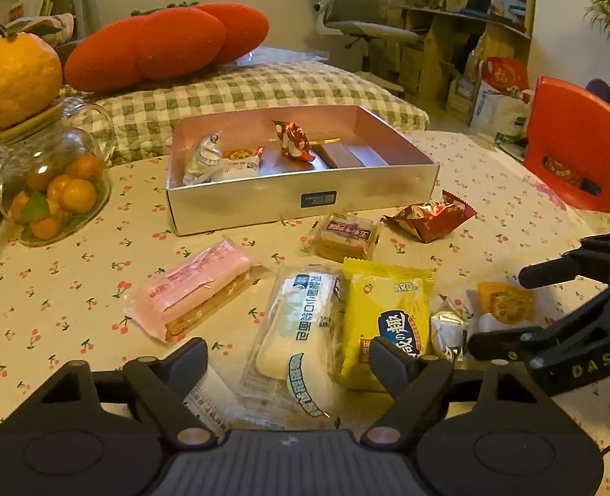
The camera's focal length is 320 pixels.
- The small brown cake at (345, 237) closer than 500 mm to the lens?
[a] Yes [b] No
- [a]
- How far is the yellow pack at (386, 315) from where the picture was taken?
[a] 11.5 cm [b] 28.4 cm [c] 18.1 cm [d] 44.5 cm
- [c]
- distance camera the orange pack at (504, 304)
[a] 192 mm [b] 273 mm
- [a]
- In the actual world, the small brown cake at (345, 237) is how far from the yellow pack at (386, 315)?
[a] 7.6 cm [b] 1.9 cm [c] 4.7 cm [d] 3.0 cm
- [a]
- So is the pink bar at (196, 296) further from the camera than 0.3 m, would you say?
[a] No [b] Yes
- [a]
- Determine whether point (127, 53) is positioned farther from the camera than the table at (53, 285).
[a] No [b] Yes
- [b]
